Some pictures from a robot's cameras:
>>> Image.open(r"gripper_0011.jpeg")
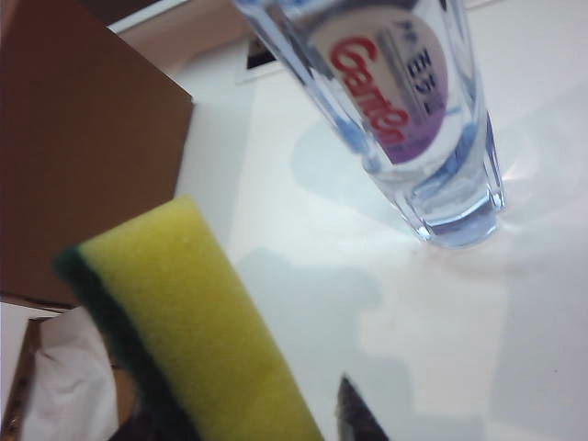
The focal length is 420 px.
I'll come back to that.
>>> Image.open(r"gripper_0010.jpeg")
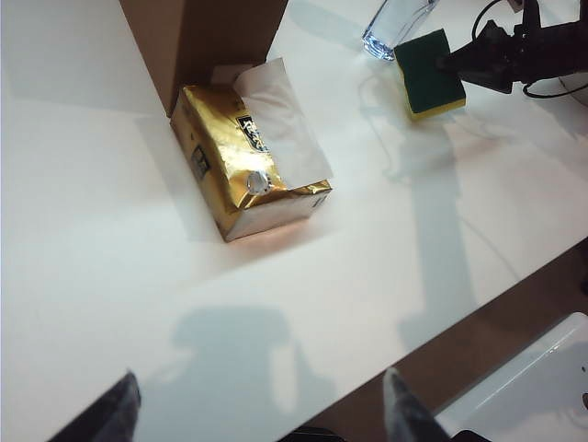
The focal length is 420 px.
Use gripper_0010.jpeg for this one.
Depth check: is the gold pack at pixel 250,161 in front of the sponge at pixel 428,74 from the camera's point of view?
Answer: Yes.
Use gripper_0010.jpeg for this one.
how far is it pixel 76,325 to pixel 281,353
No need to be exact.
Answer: About 16 cm.
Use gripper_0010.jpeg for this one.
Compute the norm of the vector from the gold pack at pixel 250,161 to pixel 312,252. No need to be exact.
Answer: About 11 cm.
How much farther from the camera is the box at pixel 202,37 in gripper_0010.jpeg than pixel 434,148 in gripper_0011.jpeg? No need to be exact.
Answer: 18 cm.
